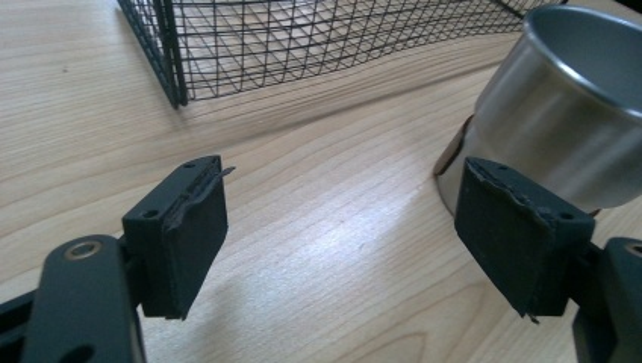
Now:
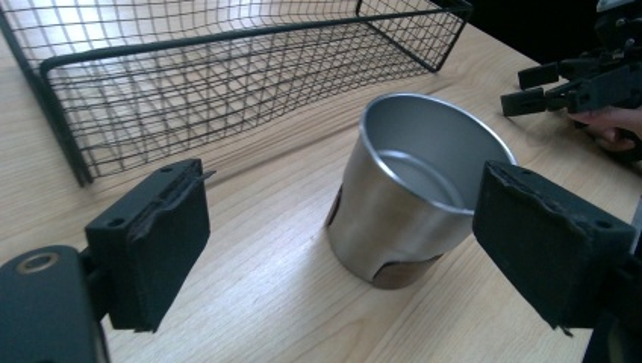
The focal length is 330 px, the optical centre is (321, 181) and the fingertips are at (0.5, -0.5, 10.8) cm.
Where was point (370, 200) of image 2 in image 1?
[527, 126]
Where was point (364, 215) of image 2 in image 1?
[510, 149]
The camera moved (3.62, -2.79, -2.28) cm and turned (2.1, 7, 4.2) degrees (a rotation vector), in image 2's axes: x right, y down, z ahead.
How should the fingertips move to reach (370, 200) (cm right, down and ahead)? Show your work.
Same point in image 1: (527, 126)
Lens distortion: small
Without the rotation = (527, 126) rotated by (-2.1, -7, -4.2) degrees = (470, 129)
Shift in x = 470 - 370 = 100 px
Pixels from centre = 470 - 321 = 149 px
Depth = (focal length × move right - pixels from centre × move ahead) / shift = (330 × 3.62 - 149 × (-2.28)) / 100 = (1194.6 - (-339.72)) / 100 = 1534.32 / 100 = 15.3 cm
Right of the camera = (x - centre x) × depth / focal length = (370 - 321) × 15.3 / 330 = 2.3 cm
Down from the camera = (y - centre y) × depth / focal length = (200 - 181) × 15.3 / 330 = 0.9 cm
Offset = (right, down, depth) - fingertips = (2.3, 0.9, 15.3) - (0.5, -0.5, 10.8) = (1.8, 1.4, 4.5) cm
Between the fingers? no
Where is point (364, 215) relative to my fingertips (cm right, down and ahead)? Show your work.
Same point in image 1: (510, 149)
Lens distortion: small
Without the rotation = (510, 149) rotated by (-2.1, -7, -4.2) degrees = (457, 151)
Shift in x = 457 - 364 = 93 px
Pixels from centre = 457 - 321 = 136 px
Depth = (focal length × move right - pixels from centre × move ahead) / shift = (330 × 3.62 - 136 × (-2.28)) / 93 = (1194.6 - (-310.08)) / 93 = 1504.68 / 93 = 16.2 cm
Right of the camera = (x - centre x) × depth / focal length = (364 - 321) × 16.2 / 330 = 2.1 cm
Down from the camera = (y - centre y) × depth / focal length = (215 - 181) × 16.2 / 330 = 1.7 cm
Offset = (right, down, depth) - fingertips = (2.1, 1.7, 16.2) - (0.5, -0.5, 10.8) = (1.6, 2.2, 5.4) cm
Between the fingers? no
